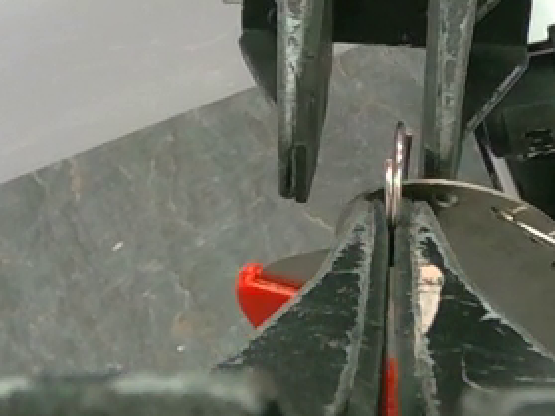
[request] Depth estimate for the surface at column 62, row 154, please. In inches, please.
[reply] approx. 37.5 inches
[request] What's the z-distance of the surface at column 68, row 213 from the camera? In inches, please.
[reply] approx. 33.4 inches
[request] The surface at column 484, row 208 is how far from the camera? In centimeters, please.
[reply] approx. 14.0 centimeters
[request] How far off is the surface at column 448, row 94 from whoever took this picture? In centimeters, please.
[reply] approx. 15.1 centimeters
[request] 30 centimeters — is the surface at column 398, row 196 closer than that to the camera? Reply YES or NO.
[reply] YES
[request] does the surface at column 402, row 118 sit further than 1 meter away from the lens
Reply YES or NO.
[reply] NO
